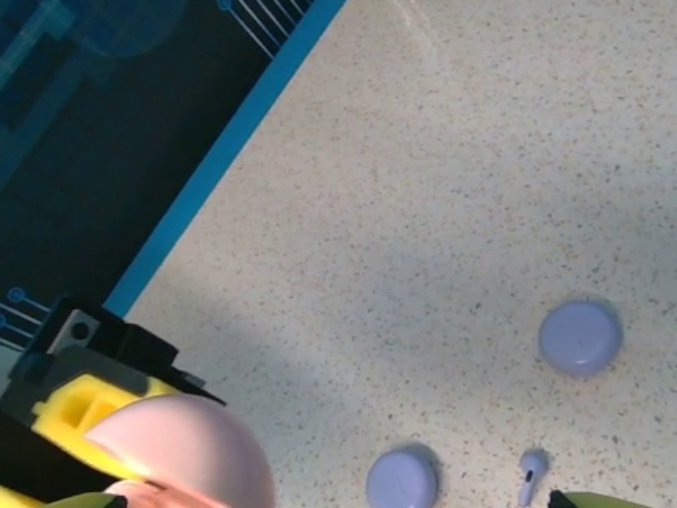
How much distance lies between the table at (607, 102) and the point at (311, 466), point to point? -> Estimated: 14.4 inches.
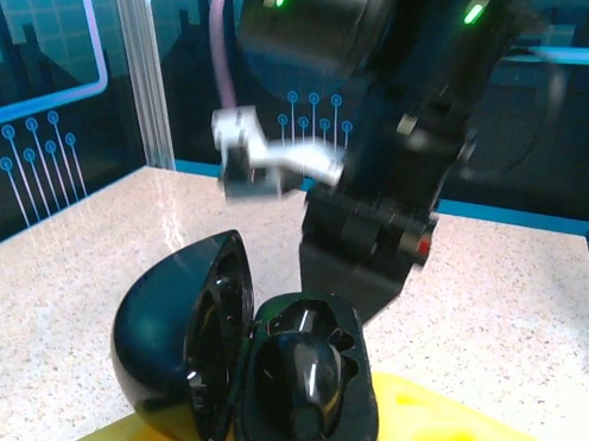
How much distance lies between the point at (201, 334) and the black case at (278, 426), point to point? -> Estimated: 0.6 inches.
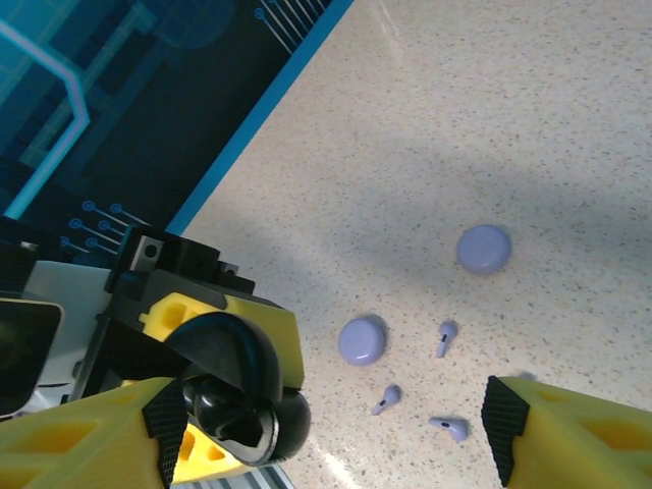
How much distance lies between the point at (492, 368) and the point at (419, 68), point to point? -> Estimated: 16.3 inches.
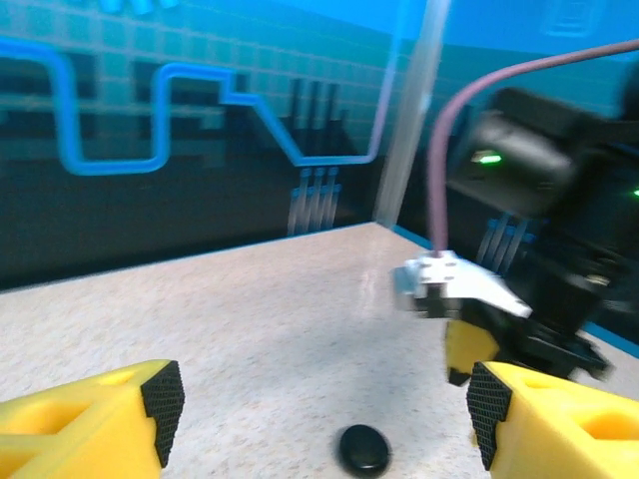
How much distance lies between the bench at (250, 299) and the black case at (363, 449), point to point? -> Estimated: 11.0 inches.
